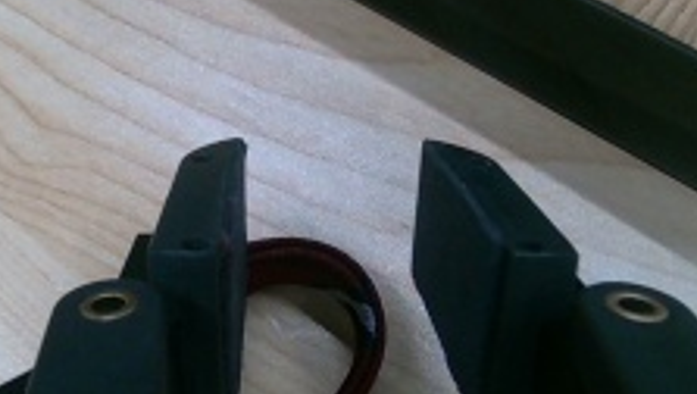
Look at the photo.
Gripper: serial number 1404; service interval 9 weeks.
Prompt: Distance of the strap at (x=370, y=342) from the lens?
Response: 94 millimetres

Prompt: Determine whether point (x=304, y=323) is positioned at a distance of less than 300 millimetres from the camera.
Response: yep

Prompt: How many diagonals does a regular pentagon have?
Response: A regular pentagon has five diagonals.

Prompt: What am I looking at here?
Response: It's a close view past two dark gripper fingers toward a pale wood-grain surface, with a reddish-brown looped band lying between them and a dark bar across the upper right corner.

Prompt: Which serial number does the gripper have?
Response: The gripper's serial number is 1404.

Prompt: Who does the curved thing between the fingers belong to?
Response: Can't tell from the photo.

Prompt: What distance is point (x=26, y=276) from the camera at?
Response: 123 millimetres

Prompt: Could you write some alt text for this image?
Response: Two dark gripper fingers open around a dark red curved band on pale wood.

